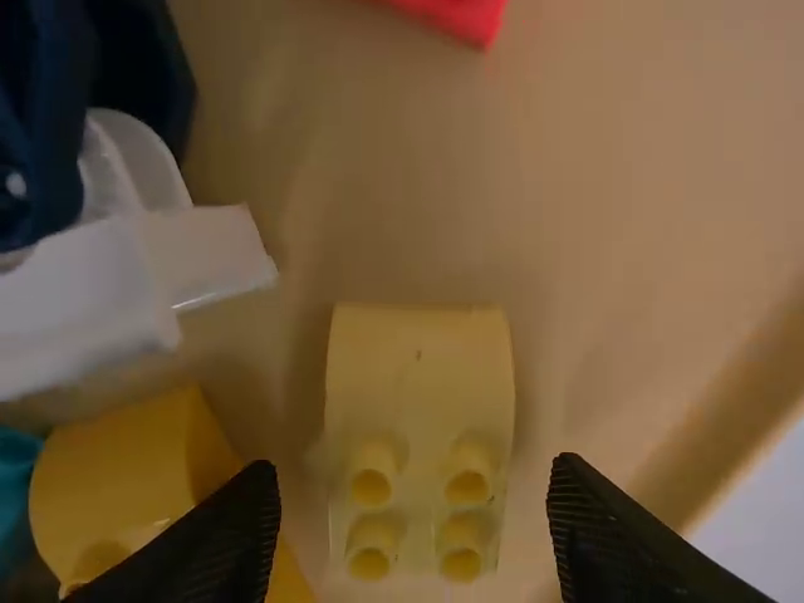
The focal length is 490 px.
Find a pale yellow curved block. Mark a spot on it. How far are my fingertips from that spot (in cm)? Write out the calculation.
Where the fingertips would meet: pixel (415, 484), depth ≈ 9.5 cm
Pale yellow curved block: pixel (420, 427), depth ≈ 8.2 cm
Ahead = object depth - fingertip depth = 8.2 - 9.5 = -1.3 cm
Right of the fingertips ≈ 0.1 cm
Down from the fingertips ≈ -1.4 cm
Straight-line distance = √(ahead² + right² + down²) = √((-1.3)² + 0.1² + (-1.4)²) = 1.9 cm
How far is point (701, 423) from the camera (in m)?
0.106
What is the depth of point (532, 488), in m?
0.111
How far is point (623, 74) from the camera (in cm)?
8.2
